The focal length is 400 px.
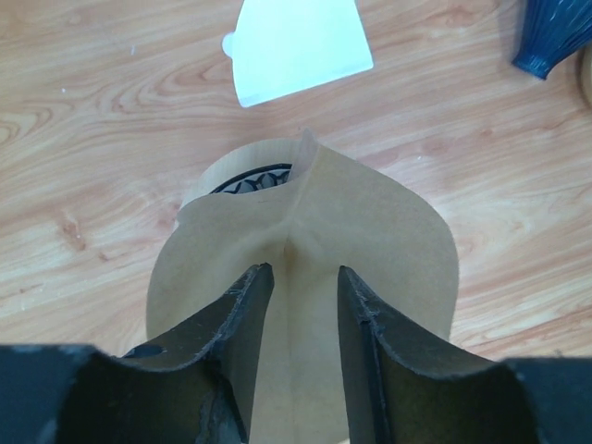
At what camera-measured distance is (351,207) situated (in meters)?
0.129

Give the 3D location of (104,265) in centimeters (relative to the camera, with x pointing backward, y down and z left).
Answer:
(-34.7, 3.8, 16.5)

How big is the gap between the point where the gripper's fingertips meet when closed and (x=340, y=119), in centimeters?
21.8

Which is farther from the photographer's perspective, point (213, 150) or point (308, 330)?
point (213, 150)

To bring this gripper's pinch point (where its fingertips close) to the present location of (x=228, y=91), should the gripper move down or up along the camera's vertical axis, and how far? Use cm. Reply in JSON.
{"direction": "up", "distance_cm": 12.6}

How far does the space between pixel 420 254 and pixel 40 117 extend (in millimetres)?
328

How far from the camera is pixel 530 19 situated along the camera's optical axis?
0.306 meters

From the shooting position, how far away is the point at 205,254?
12.8cm

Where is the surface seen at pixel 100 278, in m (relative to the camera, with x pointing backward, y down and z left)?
(-0.349, 0.050, 0.170)

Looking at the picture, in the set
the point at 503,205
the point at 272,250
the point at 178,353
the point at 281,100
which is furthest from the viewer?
the point at 503,205

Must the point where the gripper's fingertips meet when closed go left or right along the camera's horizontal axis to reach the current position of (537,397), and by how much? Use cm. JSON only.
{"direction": "right", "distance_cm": 1.8}

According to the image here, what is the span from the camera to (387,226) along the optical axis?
0.132 m

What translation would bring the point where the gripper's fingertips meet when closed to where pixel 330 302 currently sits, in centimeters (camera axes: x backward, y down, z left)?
(-0.3, 1.2, -1.2)

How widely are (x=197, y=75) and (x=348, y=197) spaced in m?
0.248

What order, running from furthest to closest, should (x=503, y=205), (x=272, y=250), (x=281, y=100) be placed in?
(x=503, y=205) > (x=281, y=100) > (x=272, y=250)

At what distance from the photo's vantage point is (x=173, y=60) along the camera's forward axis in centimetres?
32.4

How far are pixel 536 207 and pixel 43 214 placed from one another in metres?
0.431

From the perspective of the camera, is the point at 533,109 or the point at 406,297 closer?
the point at 406,297

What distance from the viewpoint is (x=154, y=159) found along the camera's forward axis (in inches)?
13.19

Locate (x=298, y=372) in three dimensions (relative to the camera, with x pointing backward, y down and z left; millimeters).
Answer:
(-147, 56, -1)

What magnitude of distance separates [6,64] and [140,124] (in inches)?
4.36

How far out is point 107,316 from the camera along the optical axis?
13.94 inches

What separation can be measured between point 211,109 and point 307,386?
9.90 inches

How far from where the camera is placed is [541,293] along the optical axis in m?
0.371

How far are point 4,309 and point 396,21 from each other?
0.414m

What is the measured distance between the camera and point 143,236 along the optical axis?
34.5 centimetres

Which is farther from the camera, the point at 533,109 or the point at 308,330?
the point at 533,109
